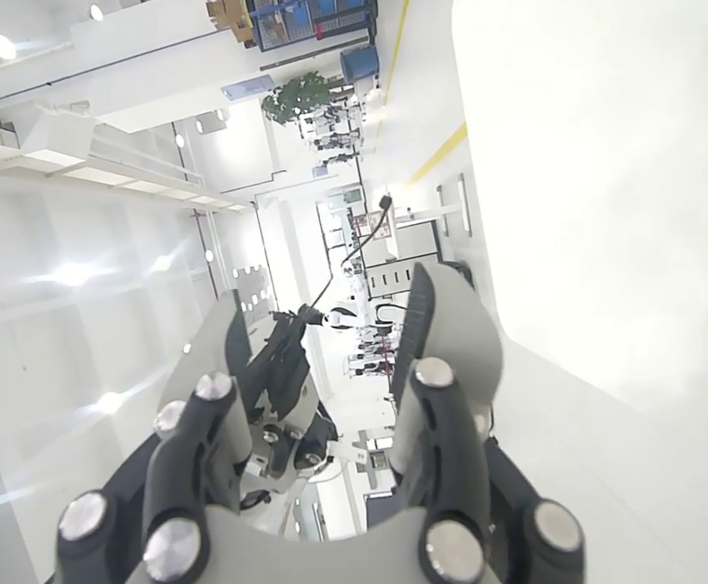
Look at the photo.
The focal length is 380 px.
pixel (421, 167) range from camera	393 cm
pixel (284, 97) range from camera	530 cm
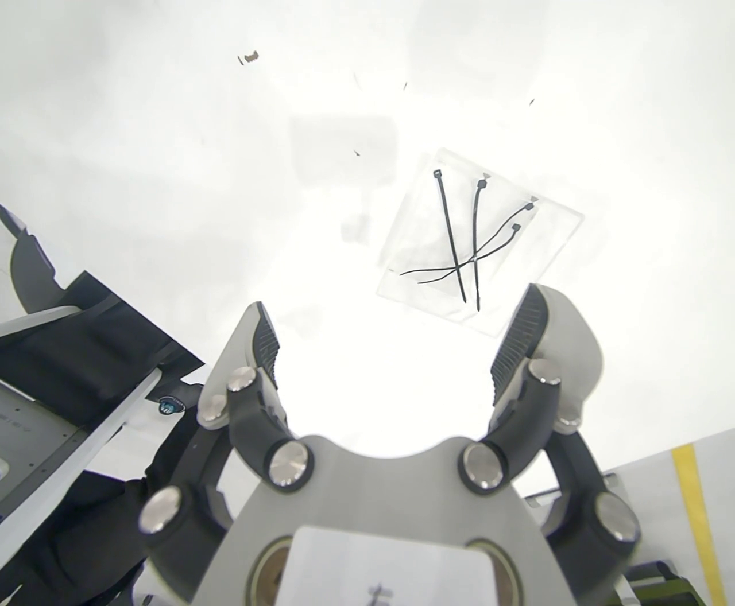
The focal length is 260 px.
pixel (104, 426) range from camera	40 cm
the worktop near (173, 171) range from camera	18 cm
